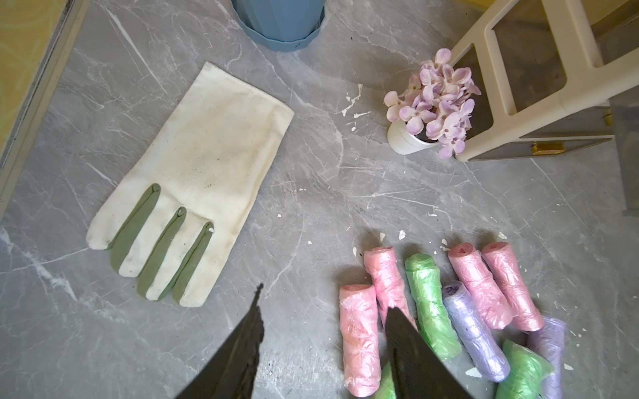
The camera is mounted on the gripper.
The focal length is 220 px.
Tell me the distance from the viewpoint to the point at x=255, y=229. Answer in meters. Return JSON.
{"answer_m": 0.272}
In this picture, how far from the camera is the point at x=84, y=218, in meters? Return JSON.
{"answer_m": 0.241}
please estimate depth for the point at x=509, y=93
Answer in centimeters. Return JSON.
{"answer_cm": 26.4}
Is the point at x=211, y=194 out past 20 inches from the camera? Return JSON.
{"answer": false}
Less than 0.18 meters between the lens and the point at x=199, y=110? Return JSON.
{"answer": false}
